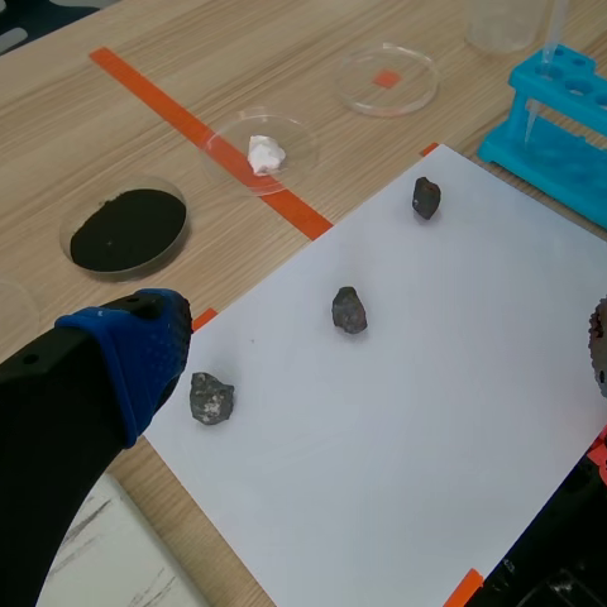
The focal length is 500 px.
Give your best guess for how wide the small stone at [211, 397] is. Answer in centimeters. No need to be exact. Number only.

2

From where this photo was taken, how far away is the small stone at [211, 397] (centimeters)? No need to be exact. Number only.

27

